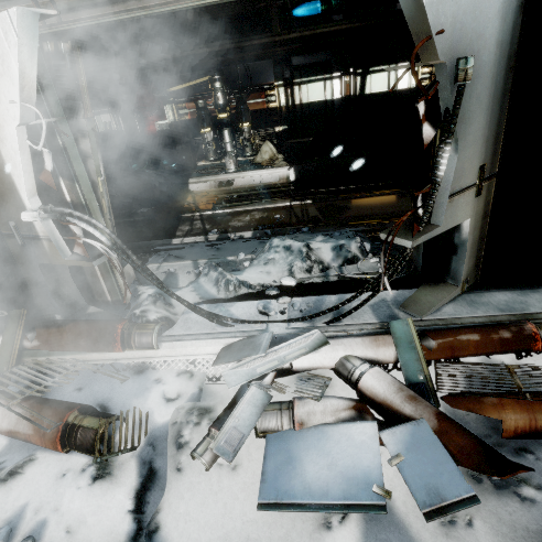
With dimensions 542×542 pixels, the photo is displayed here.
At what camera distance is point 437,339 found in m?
2.95

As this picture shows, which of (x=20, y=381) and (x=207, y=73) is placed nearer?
(x=20, y=381)

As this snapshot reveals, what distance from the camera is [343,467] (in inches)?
87.6

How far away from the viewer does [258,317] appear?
3.59 meters

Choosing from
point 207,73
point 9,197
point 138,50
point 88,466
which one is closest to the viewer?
point 88,466

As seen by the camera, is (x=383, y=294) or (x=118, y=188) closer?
(x=383, y=294)

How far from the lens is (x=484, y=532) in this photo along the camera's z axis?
78.2 inches

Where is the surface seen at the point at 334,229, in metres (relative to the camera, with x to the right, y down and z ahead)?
(1.15, -0.75, 6.41)

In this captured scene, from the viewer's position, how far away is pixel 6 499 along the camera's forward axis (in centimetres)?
238

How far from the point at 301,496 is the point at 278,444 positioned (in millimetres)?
375

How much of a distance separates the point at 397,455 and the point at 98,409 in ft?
7.87

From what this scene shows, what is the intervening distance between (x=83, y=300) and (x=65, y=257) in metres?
0.88

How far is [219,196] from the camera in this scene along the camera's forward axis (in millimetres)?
9515

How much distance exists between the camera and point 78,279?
4.07m

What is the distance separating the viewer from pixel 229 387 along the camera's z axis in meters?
2.74

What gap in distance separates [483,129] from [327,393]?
8.02ft

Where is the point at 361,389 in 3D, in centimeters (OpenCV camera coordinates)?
(70, 92, 275)

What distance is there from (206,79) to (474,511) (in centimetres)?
1090

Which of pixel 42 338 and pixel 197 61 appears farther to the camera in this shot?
pixel 197 61

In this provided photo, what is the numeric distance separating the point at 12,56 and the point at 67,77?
91cm

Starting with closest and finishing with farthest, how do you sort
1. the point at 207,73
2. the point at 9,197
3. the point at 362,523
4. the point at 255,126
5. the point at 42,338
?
the point at 362,523
the point at 9,197
the point at 42,338
the point at 207,73
the point at 255,126

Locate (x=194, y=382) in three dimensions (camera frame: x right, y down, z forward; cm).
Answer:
(-71, 103, 325)

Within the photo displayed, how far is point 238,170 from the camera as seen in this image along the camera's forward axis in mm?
10041
